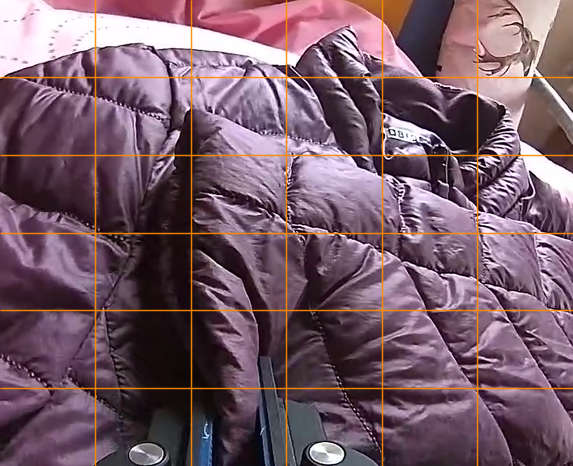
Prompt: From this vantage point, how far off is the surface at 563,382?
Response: Approx. 0.148 metres.

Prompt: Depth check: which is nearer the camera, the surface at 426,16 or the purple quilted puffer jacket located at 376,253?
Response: The purple quilted puffer jacket located at 376,253.

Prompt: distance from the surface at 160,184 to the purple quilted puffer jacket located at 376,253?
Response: Approx. 0.077 metres.

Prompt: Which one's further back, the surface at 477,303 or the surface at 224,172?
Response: The surface at 477,303.

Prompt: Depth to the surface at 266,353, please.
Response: Approx. 0.113 metres.

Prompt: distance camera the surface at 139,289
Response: Approx. 0.122 metres.

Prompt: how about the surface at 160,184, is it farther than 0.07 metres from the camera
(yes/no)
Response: Yes.

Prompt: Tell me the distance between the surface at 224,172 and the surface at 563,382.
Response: Approx. 0.160 metres.

